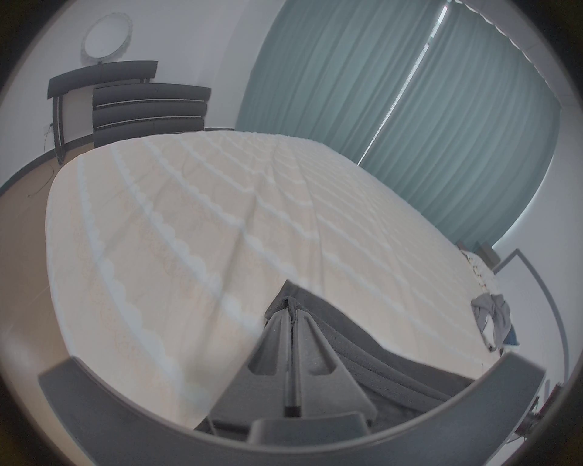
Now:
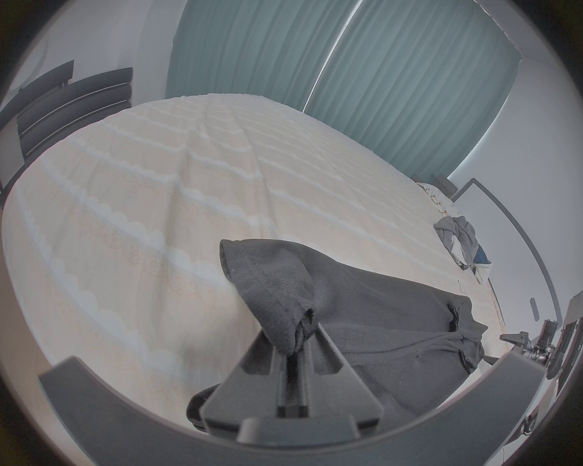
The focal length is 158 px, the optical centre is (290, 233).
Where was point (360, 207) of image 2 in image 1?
[403, 280]
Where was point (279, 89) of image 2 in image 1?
[340, 139]
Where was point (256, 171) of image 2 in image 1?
[313, 230]
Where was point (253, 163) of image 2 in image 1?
[312, 220]
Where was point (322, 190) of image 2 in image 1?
[369, 259]
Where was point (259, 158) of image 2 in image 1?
[317, 215]
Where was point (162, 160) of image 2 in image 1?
[231, 198]
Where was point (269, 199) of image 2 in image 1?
[321, 262]
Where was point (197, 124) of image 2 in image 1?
[265, 167]
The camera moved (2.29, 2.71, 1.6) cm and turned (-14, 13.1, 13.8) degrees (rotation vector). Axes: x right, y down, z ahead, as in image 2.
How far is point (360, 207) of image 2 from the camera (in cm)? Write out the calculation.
Match in image 1: (403, 280)
Lens distortion: too large to triangulate
Depth by eye ~ 30.5 cm
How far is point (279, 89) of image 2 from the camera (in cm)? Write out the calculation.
Match in image 1: (340, 139)
Lens distortion: too large to triangulate
Depth by eye ~ 110.1 cm
